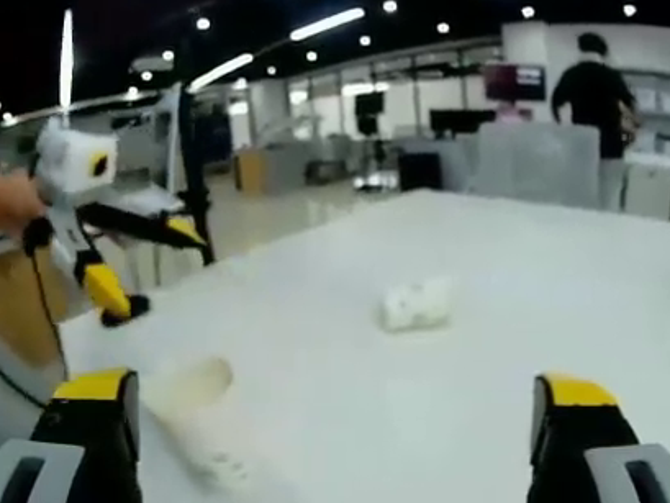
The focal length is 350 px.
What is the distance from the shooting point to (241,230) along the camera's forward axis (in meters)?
3.943

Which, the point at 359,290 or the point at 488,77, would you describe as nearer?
the point at 359,290

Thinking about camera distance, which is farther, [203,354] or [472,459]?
[203,354]

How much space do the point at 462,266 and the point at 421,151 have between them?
14.170 feet

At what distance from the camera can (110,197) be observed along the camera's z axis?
12.37 inches

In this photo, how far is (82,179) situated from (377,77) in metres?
6.197

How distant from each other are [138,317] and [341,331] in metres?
0.352

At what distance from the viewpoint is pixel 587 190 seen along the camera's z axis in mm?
862

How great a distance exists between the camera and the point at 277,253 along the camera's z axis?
776 mm

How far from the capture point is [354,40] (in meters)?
5.258

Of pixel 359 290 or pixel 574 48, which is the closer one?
pixel 359 290

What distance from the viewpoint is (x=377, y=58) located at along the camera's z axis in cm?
539.1

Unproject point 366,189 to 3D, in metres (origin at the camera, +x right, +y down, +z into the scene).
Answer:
(0.489, -0.970, 5.354)

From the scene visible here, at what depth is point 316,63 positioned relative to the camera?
5.432 metres

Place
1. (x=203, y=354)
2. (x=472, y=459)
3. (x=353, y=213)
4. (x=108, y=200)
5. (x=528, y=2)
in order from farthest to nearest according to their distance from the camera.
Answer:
(x=528, y=2)
(x=353, y=213)
(x=203, y=354)
(x=108, y=200)
(x=472, y=459)

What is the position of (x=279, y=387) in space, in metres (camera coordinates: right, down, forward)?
(-0.061, 0.152, 0.363)

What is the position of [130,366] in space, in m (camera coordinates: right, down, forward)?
(-0.275, 0.161, 0.394)

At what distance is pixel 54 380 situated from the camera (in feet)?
4.300

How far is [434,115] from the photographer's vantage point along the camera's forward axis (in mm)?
5045

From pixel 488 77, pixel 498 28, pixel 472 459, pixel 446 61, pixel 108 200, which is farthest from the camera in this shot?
pixel 446 61

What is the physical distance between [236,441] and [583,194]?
3.659 ft

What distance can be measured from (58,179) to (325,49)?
6161mm

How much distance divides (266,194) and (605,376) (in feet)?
18.366
